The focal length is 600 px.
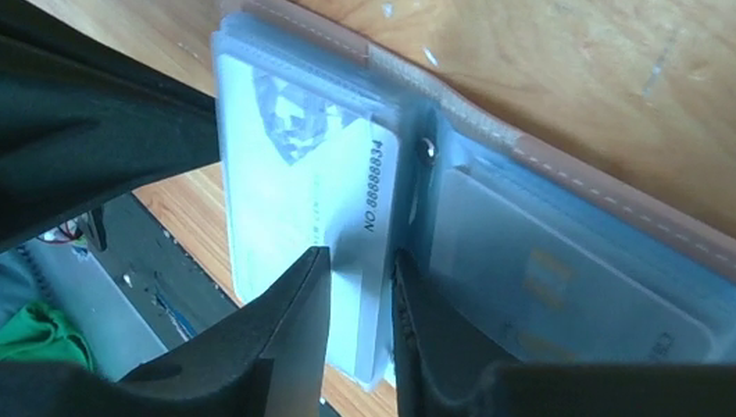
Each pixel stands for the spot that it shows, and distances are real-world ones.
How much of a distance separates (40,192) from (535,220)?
0.130 meters

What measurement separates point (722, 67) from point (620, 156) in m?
0.022

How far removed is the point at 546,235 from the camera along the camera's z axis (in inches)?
4.02

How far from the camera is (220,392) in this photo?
6.0 centimetres

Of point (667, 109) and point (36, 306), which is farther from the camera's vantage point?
point (36, 306)

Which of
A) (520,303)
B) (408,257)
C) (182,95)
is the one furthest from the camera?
(182,95)

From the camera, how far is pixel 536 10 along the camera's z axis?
3.88 inches

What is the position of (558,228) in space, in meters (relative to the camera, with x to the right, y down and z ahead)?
(0.032, 0.003, 0.100)

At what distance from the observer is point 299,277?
0.121 meters

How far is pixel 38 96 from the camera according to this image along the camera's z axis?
5.43 inches

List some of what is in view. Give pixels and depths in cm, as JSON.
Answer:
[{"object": "pale card", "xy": [304, 193], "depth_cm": 14.7}]

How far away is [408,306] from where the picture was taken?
10.4 cm

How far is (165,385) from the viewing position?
69mm

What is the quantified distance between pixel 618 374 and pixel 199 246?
10.22 inches

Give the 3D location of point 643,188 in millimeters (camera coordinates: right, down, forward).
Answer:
(46, -3, 98)

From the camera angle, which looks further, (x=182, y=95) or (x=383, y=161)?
(x=182, y=95)

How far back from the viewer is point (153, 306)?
36.7 cm

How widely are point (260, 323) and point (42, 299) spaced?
2.465ft
